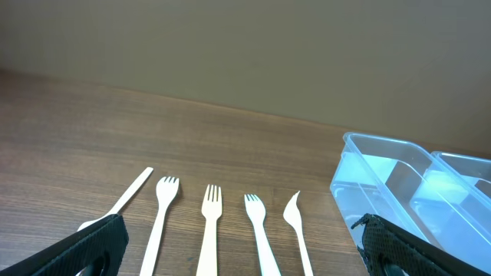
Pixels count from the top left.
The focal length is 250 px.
What's the sideways correction so the jaws line up with the narrow handle at x=207, y=263? From here, 39 millimeters to the left.
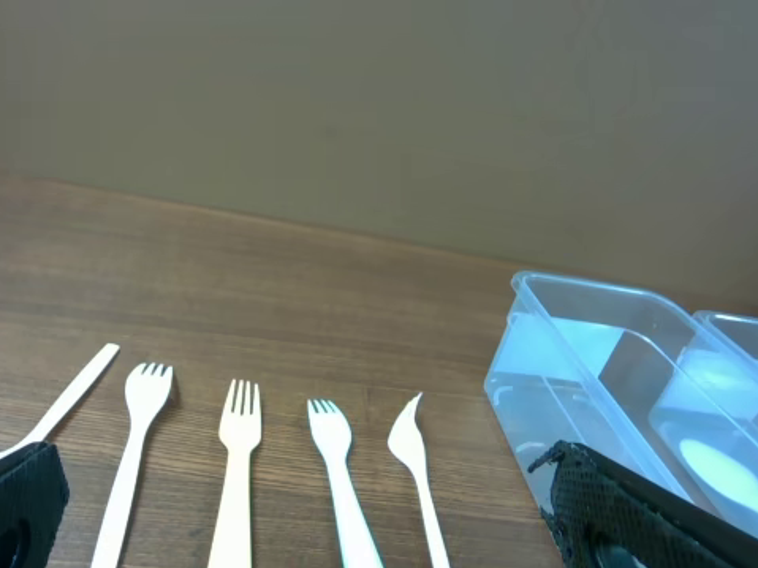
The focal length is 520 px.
What's the sideways correction so the jaws line up with the narrow handle at x=234, y=545? From here, 38 millimeters to the left.
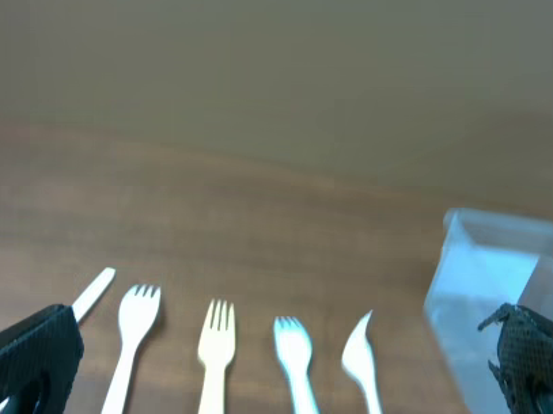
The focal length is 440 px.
What's the sideways correction so the jaws line up with the narrow handle at x=213, y=378? From here, 52 millimeters to the left.
